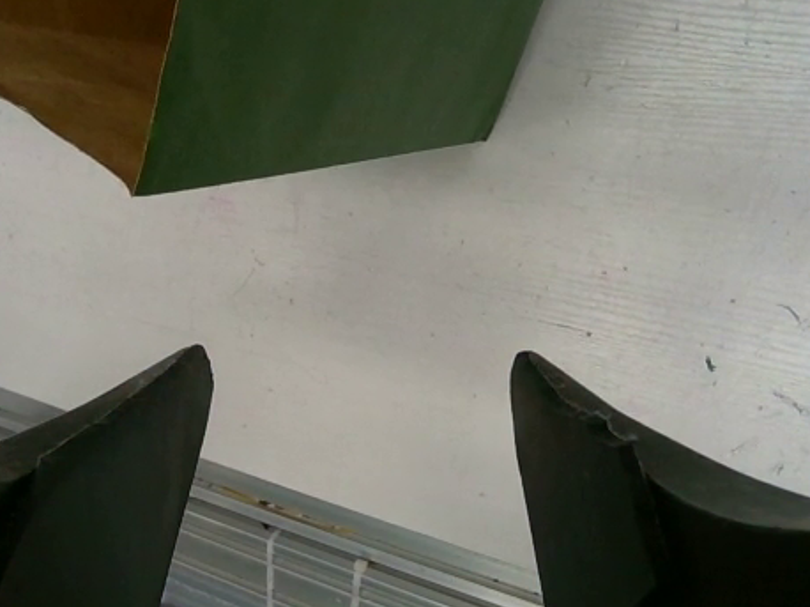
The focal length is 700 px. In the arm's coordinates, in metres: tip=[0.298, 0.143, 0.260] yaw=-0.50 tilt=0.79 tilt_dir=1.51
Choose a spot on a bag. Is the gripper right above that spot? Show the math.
Bag: at (342, 16)
Spot straight below the gripper: (563, 241)
Error right in the picture ≈ -0.021 m
Error up in the picture ≈ 0.078 m
Picture right, in the arm's axes = (cos(yaw), sin(yaw)) = (cos(-0.50), sin(-0.50)) = (0.878, -0.479)
Picture up, in the arm's axes = (-sin(yaw), cos(yaw)) = (0.479, 0.878)
Move = error right × picture right + error up × picture up = -0.021 × (0.878, -0.479) + 0.078 × (0.479, 0.878) = (0.019, 0.079) m
New position = tip + move = (0.298, 0.143) + (0.019, 0.079) = (0.317, 0.222) m
Length of the move = √(0.019² + 0.079²) = 0.081 m
Lined up (within 0.02 m)? 0.081 ≥ 0.02, so no
